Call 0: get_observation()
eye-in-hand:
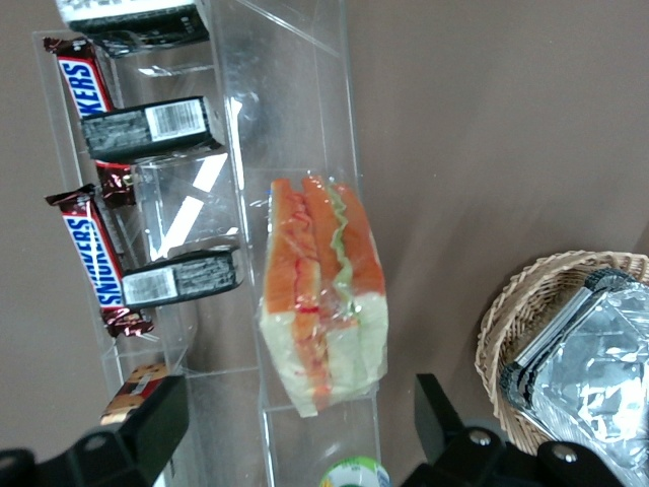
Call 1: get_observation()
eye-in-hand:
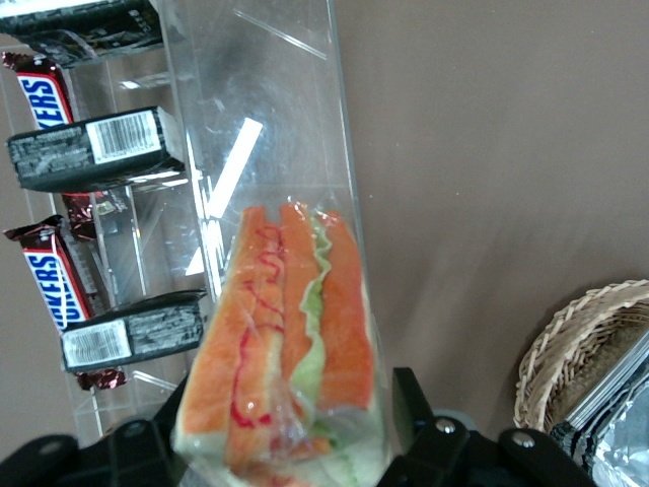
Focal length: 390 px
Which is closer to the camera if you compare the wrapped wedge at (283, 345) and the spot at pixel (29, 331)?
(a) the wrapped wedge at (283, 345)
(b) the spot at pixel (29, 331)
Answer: (a) the wrapped wedge at (283, 345)
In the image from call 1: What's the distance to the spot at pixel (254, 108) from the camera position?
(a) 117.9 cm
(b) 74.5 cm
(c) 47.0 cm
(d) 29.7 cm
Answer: (d) 29.7 cm
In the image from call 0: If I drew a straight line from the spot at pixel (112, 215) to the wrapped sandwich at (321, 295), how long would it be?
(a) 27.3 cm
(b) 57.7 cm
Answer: (a) 27.3 cm
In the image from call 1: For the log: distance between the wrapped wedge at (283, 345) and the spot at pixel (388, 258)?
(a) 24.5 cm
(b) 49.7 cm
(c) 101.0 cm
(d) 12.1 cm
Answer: (a) 24.5 cm
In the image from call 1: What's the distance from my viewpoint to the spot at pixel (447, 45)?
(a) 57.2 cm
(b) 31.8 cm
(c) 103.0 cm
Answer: (b) 31.8 cm
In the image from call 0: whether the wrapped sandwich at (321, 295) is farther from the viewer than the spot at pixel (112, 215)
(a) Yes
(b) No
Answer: (b) No
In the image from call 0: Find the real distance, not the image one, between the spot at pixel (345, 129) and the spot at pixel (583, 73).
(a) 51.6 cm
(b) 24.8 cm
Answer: (b) 24.8 cm
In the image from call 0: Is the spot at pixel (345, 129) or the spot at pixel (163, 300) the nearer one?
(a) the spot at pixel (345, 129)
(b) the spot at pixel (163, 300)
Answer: (b) the spot at pixel (163, 300)
